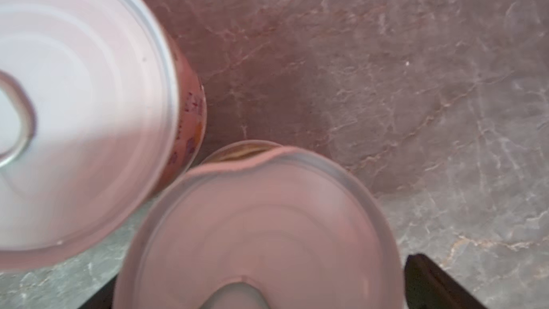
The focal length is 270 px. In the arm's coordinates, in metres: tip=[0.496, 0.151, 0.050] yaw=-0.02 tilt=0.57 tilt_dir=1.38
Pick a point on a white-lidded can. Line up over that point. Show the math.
White-lidded can: pixel (34, 46)
Going straight down, the gripper lands at: (278, 272)
Offset right in the picture ~ -0.064 m
Offset up in the picture ~ 0.064 m
Picture right, in the arm's axes = (cos(yaw), sin(yaw)) = (cos(-0.02), sin(-0.02)) = (1.000, -0.020)
Picture up, in the arm's axes = (-sin(yaw), cos(yaw)) = (0.020, 1.000)
Move = offset right * picture right + offset up * picture up = -0.064 * (1.000, -0.020) + 0.064 * (0.020, 1.000) = (-0.063, 0.065) m
Goal = tip + move = (0.496, 0.151) + (-0.063, 0.065) = (0.433, 0.216) m
Length of the move = sqrt((-0.063)**2 + 0.065**2) = 0.091 m
Lined up before the move (within 0.02 m)? 0.091 >= 0.02, so no
